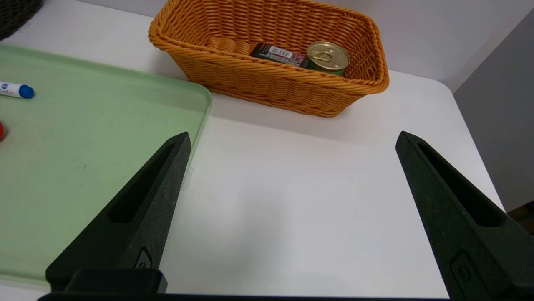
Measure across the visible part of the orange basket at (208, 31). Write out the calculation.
Physical size ≈ 29.3 cm
Edge pixels: (151, 23), (388, 74)
Size in the image = sqrt((388 - 151)^2 + (74 - 23)^2) = 242 px
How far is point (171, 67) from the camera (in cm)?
40.9
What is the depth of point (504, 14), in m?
0.418
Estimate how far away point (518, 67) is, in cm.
53.9
